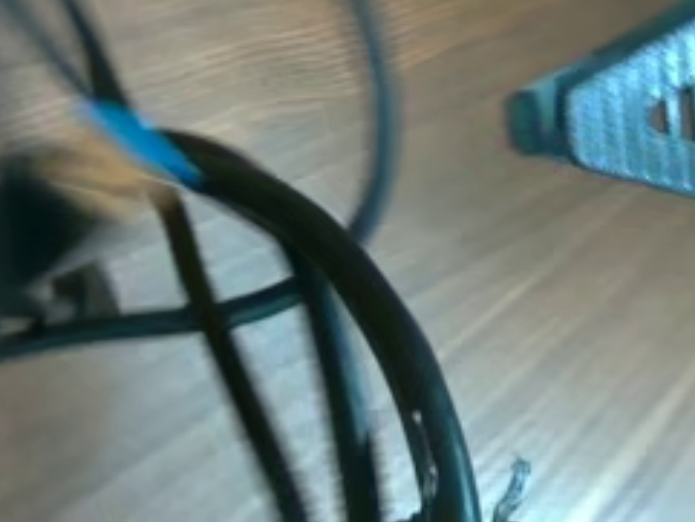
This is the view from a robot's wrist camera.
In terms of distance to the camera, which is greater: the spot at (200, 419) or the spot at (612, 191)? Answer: spot at (612, 191)
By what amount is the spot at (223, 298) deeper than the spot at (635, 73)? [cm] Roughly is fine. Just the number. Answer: 20
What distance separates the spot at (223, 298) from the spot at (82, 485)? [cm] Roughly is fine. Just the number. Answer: 8
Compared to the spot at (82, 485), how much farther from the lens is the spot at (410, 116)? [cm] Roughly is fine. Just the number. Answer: 13
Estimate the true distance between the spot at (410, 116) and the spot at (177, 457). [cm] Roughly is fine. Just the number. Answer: 19
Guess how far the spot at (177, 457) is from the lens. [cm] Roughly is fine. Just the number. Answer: 33
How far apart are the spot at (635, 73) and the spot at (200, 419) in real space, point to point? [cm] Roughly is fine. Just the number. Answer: 22
